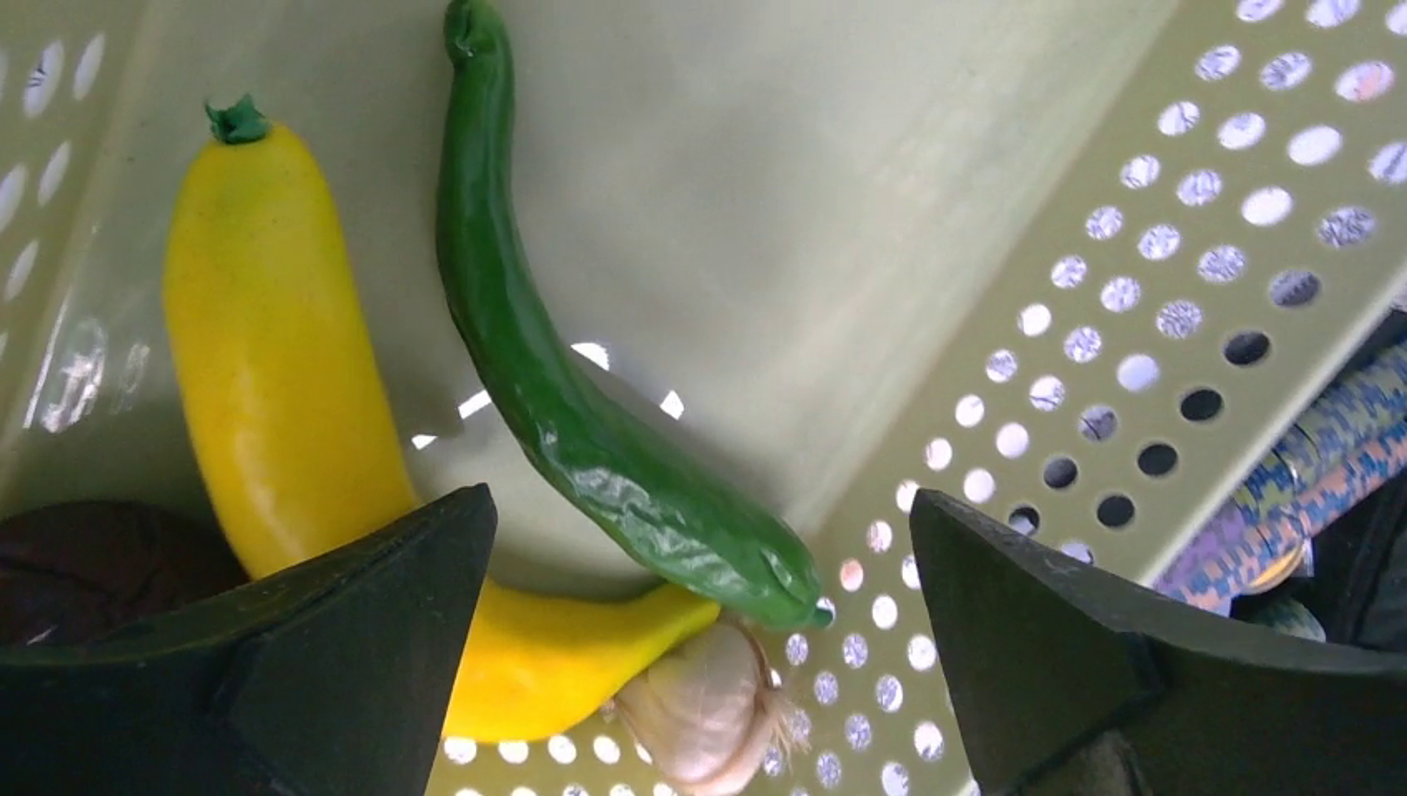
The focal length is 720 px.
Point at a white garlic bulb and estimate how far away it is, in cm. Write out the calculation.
Pixel: (705, 712)
Edges: (653, 761), (769, 671)
Apparent size = √((769 - 653)² + (761 - 671)²) = 147 px
Actual size ≈ 4.1 cm
Distance from the camera = focal length · actual size / apparent size = 720 · 4.1 / 147 = 20.1 cm
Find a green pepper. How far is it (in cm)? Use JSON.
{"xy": [701, 534], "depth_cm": 16.3}
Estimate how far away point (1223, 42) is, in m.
0.176
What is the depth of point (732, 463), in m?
0.200
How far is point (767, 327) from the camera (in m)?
0.182
